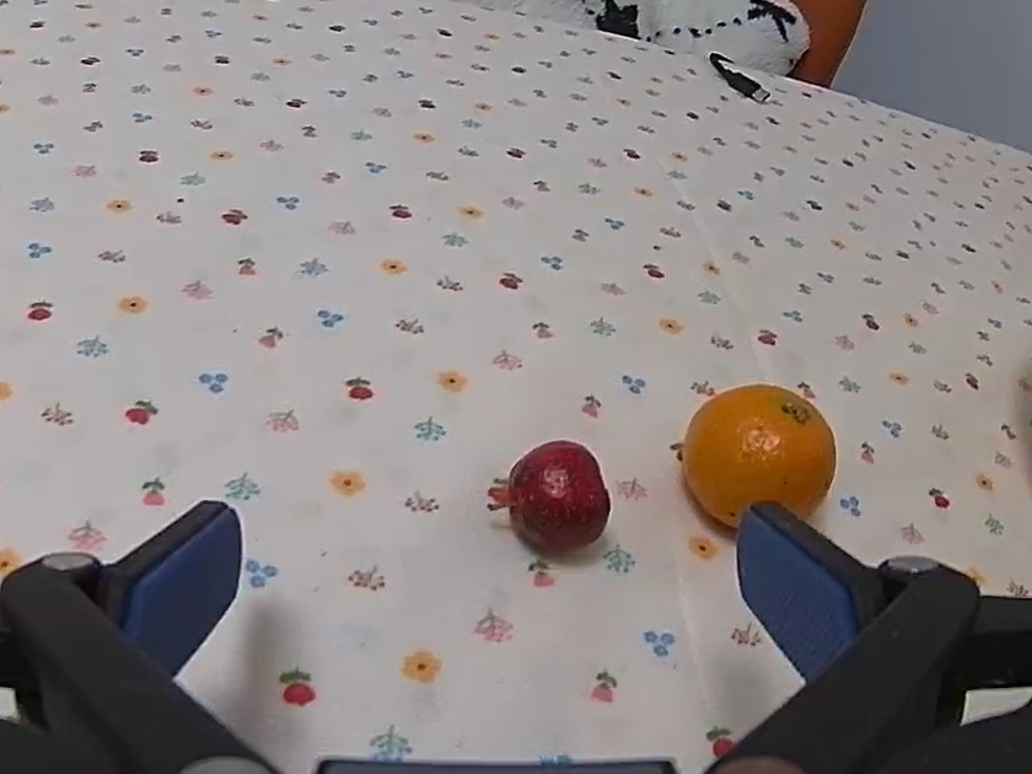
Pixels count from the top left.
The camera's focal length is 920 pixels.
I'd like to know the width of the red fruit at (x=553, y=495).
0.025 metres

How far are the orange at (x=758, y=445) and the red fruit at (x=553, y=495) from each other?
0.053 metres

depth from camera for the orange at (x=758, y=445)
0.212 metres

